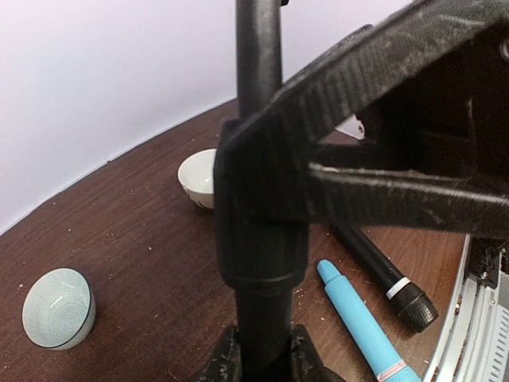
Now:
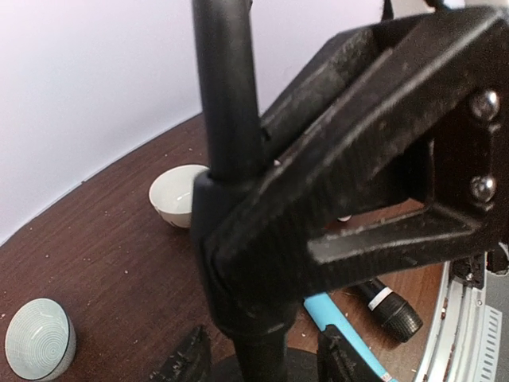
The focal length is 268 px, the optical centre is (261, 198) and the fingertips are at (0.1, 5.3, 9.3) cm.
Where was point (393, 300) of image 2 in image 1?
[410, 290]
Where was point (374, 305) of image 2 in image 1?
[392, 293]
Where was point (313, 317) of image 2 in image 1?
[333, 301]
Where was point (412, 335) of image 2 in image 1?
[427, 325]
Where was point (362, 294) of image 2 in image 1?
[381, 281]
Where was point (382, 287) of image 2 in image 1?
[400, 277]
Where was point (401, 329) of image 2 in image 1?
[417, 318]
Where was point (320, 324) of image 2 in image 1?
[340, 308]
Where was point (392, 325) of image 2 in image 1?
[409, 314]
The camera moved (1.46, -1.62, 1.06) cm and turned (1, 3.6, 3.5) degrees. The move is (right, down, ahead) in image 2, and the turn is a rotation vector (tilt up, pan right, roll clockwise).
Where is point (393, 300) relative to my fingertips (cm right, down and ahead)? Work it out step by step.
In image 1: (410, 290)
Lens distortion: too large to triangulate
Estimated depth ≈ 28.5 cm
Right of the camera ≈ 16.1 cm
Down from the camera ≈ 12.4 cm
From the fingertips = (right, down, depth) − fingertips = (16.1, 12.4, 28.5) − (0.1, 5.3, 9.3) = (16.0, 7.1, 19.2) cm
Is that point where the fingertips would close? no
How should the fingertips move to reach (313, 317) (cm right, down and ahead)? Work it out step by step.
In image 1: (333, 301)
Lens distortion: too large to triangulate
Estimated depth ≈ 30.0 cm
Right of the camera ≈ 6.4 cm
Down from the camera ≈ 14.3 cm
From the fingertips = (right, down, depth) − fingertips = (6.4, 14.3, 30.0) − (0.1, 5.3, 9.3) = (6.3, 9.0, 20.7) cm
Is that point where the fingertips would close? no
